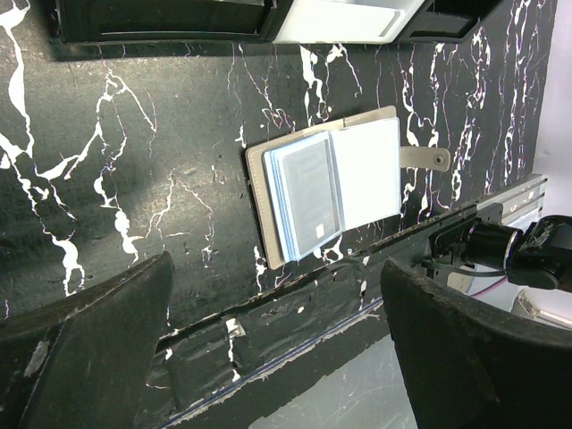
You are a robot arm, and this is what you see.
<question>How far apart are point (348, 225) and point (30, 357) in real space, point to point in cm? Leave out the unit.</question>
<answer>28.6</answer>
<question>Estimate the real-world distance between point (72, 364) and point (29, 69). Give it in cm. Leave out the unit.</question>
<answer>16.5</answer>
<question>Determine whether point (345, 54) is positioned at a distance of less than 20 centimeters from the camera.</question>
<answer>No</answer>
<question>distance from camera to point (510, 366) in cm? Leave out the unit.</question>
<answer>6.4</answer>
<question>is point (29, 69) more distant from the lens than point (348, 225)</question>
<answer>No</answer>
